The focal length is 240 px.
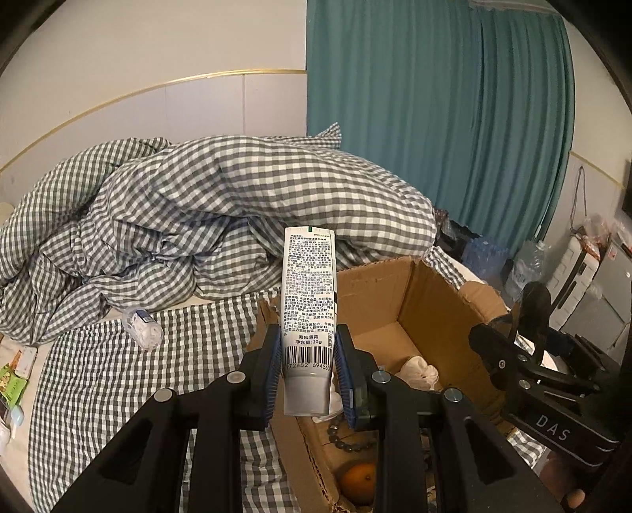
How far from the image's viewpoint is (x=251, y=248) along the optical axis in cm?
46.0

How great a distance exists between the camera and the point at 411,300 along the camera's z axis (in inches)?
15.16

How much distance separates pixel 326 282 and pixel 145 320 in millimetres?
408

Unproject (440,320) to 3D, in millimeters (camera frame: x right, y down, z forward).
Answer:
(202, 76, 325)

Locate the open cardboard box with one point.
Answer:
(435, 300)

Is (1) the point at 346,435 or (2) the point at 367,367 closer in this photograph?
(2) the point at 367,367

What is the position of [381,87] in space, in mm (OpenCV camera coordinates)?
(470, -1162, 1169)

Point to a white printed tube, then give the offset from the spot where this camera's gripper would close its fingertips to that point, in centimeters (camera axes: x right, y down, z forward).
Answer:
(309, 300), offset (0.1, -1.9, -0.2)

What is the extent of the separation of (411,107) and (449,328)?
5.506 ft

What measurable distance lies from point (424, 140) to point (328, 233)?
6.217 feet

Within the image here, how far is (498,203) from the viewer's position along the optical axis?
1583 millimetres

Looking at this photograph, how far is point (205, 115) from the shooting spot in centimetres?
95.4

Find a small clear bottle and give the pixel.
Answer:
[143,328]

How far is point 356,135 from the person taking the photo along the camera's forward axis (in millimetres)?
1340

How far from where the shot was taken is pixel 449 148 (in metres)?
1.594

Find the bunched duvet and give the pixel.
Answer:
(221,205)

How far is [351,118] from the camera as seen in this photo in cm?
125.9

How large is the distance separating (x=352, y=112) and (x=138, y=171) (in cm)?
132.7

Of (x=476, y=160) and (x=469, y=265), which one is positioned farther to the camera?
(x=476, y=160)

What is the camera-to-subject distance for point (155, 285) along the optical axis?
1.463 ft
